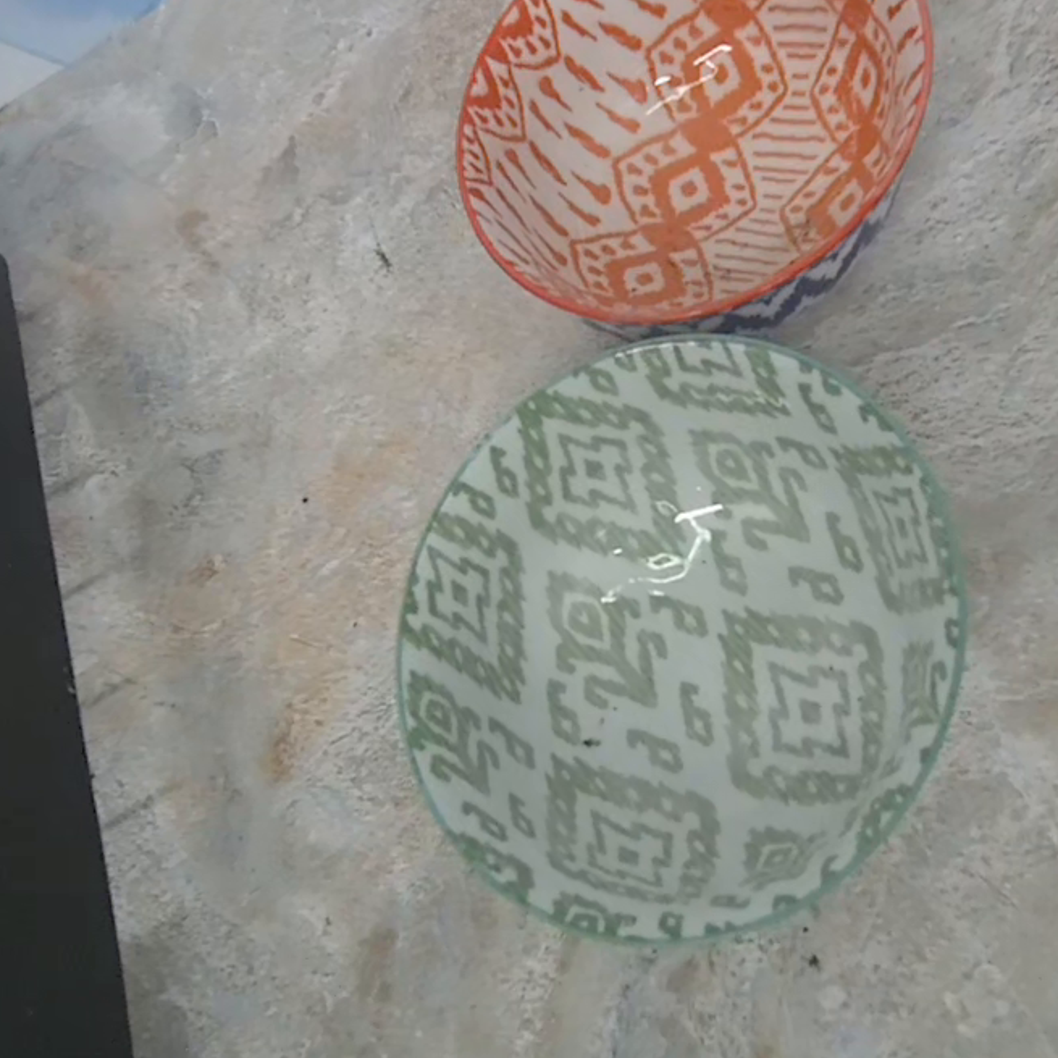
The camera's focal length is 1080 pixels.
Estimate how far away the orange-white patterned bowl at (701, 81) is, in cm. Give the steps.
Actual size ≈ 11.0 cm
Opposite edges: (501, 20), (894, 187)
Size in pixels = √((894 − 501)² + (187 − 20)²) = 427 px
Depth = focal length × actual size ÷ size in pixels = 1080 × 11.0 ÷ 427 = 27.8 cm
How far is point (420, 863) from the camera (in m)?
0.28
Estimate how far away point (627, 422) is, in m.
0.25
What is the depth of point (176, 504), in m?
0.34
